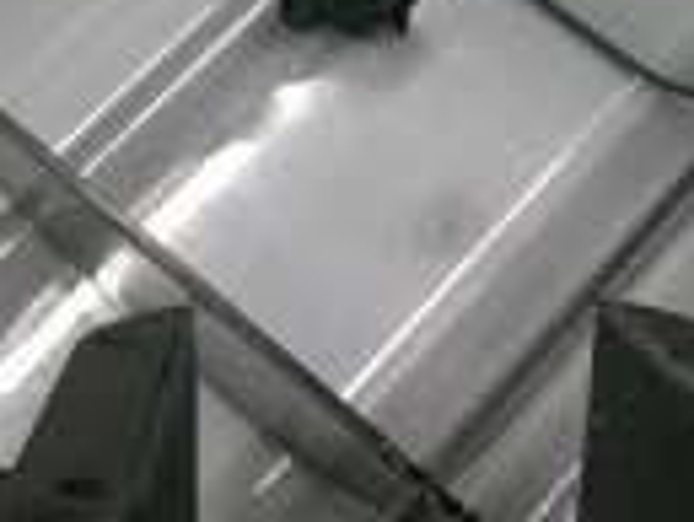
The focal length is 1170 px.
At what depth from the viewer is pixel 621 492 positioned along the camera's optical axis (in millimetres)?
81

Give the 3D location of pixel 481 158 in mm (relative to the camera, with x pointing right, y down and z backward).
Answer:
(15, -11, -133)

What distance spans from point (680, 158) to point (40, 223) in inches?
2.80

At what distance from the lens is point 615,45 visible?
0.14 m

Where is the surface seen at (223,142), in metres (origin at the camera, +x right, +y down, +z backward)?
(-0.014, -0.013, -0.133)

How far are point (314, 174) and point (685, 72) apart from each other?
0.04 metres

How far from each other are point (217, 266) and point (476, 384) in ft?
0.10

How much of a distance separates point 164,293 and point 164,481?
4.4 centimetres

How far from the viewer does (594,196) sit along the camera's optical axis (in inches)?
5.19

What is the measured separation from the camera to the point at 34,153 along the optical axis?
104 mm

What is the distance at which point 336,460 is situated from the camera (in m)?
0.11

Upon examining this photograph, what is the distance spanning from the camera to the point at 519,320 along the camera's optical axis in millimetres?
126

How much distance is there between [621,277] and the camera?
0.411ft

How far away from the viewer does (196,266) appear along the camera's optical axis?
0.13m
